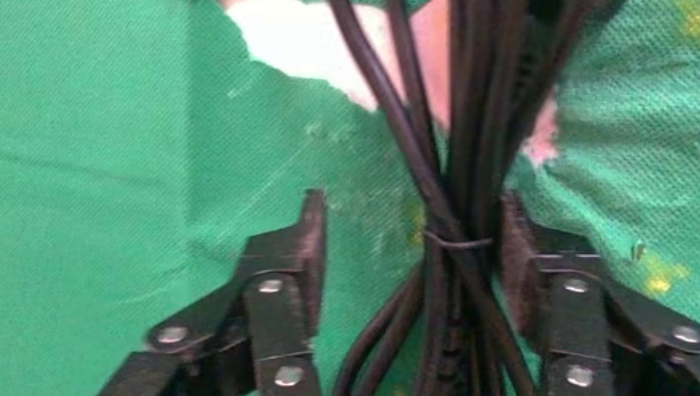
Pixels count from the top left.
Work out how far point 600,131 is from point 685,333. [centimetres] ~6.5 cm
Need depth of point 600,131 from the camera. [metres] ~0.153 m
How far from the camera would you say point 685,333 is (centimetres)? ~10.4 cm
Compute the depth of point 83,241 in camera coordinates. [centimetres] ~21.2 cm
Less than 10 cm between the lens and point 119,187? no
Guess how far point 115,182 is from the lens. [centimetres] ~20.3 cm
